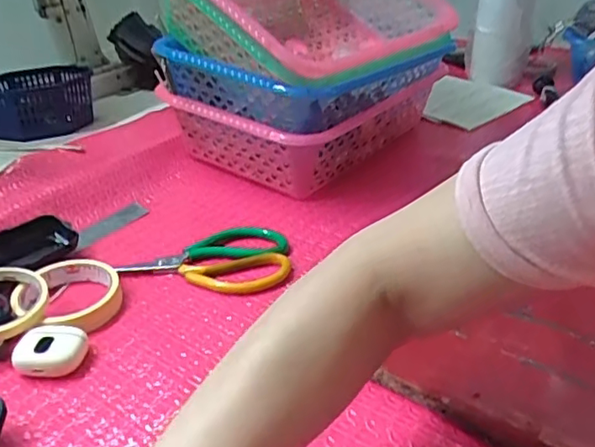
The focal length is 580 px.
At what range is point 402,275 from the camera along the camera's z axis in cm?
29.3

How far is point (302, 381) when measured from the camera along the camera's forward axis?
27.7cm

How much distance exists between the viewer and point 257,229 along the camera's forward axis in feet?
2.016

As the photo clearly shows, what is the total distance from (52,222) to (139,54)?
40.9 centimetres

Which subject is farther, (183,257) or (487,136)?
(487,136)

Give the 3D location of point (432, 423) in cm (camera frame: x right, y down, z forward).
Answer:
(9.2, 13.6, 39.7)

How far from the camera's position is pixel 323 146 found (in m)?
0.633

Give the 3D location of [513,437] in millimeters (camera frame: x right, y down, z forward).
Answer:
(136, 134, 367)

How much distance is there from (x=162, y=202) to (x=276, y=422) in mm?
467

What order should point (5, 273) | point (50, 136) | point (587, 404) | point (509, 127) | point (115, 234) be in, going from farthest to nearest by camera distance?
point (509, 127) > point (50, 136) > point (115, 234) > point (5, 273) > point (587, 404)

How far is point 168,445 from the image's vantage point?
27.1 centimetres

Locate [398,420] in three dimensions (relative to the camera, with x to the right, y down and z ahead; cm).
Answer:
(6.9, 13.5, 40.0)

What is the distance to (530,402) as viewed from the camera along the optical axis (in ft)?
1.243

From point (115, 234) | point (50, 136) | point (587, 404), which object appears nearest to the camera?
point (587, 404)

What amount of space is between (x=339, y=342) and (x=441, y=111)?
67.2 cm

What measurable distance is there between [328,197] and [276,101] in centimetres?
14.4

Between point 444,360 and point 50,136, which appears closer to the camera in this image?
point 444,360

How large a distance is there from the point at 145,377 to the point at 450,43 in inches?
23.00

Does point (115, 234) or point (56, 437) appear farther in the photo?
point (115, 234)

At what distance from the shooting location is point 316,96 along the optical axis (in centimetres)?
57.9

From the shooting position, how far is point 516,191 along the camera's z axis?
0.862 ft

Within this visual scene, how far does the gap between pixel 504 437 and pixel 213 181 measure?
46.8 cm

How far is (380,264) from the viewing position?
0.297 m
